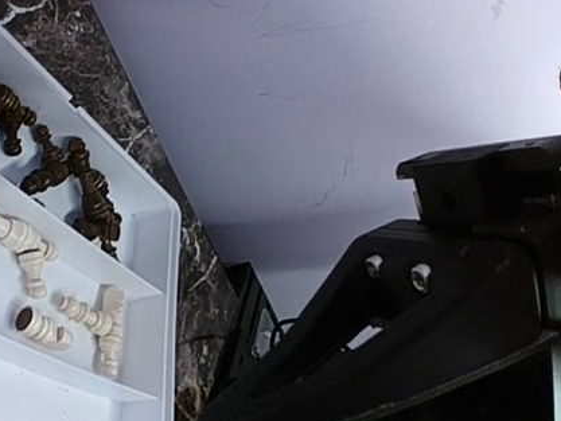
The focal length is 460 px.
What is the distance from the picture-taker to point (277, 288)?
653 millimetres

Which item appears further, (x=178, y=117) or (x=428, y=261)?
(x=178, y=117)

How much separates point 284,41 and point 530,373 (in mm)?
449

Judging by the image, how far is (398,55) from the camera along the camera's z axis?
0.479m

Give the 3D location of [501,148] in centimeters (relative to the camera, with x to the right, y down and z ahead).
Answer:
(5.7, -1.6, 10.9)

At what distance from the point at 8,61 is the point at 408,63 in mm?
397

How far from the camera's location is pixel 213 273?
0.511 metres

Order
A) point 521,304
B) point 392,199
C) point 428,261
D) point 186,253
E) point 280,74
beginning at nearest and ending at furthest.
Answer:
point 521,304
point 428,261
point 186,253
point 280,74
point 392,199

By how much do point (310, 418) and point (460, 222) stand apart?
0.070 m

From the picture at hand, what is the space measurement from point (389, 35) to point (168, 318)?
366 mm

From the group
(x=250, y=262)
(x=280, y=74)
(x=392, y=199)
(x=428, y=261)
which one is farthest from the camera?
(x=250, y=262)

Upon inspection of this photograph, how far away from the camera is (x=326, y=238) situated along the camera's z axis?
60.6 cm

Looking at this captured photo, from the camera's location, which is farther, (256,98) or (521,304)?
(256,98)

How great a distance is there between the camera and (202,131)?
53.8 cm

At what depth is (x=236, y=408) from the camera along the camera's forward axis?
0.309 ft

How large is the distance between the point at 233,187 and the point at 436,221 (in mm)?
454

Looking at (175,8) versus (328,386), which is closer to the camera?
(328,386)

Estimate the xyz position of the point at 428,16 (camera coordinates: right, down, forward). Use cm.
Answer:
(16.2, -20.9, 45.5)

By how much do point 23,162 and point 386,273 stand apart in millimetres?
244

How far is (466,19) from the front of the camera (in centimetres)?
45.2

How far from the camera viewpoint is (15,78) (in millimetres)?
248

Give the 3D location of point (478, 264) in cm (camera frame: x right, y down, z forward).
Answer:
(4.2, 1.1, 9.1)

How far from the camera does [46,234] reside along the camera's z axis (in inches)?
9.93
